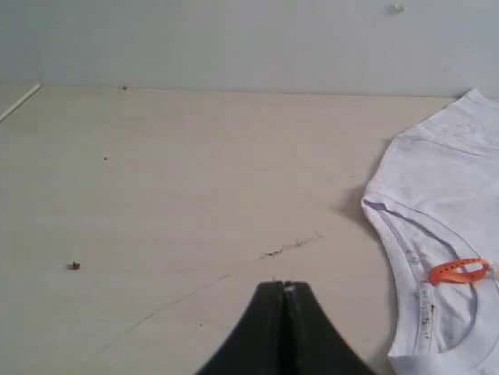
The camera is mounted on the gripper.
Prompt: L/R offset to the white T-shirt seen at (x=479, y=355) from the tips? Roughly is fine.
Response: That's 13 centimetres to the right.

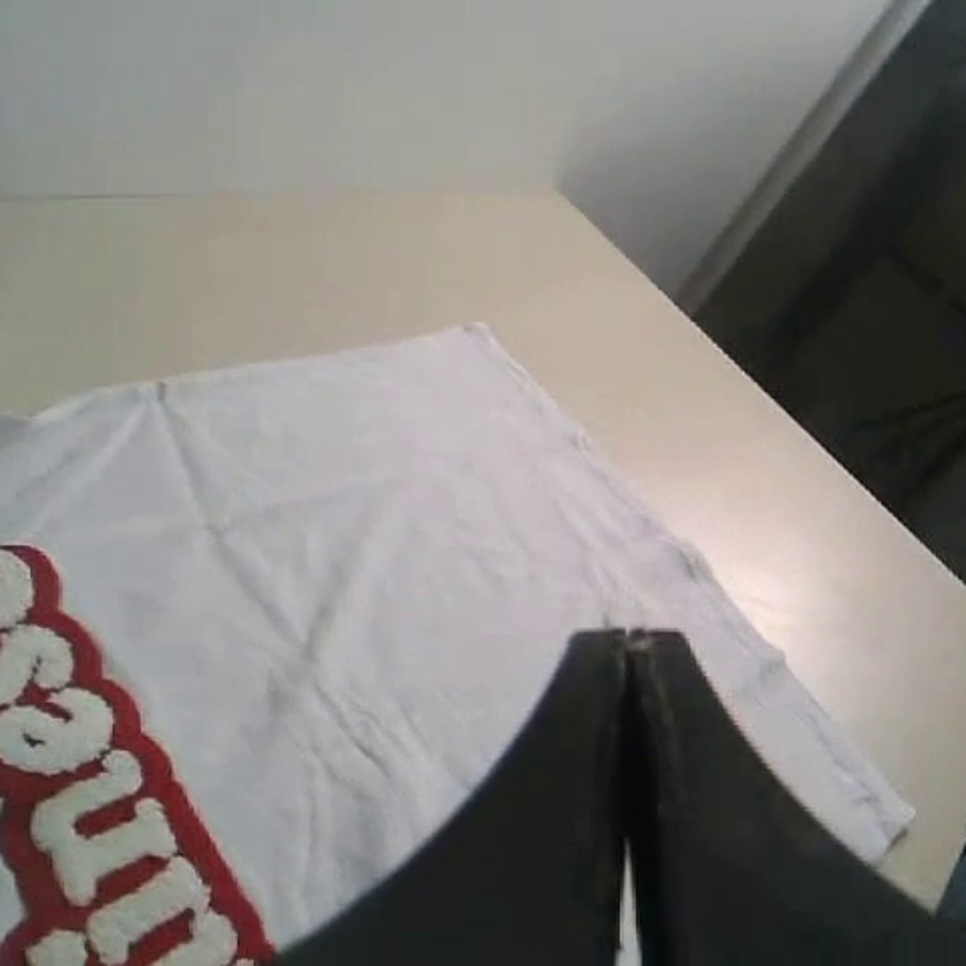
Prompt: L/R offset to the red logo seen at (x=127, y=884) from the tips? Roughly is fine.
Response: That's 19 centimetres to the left.

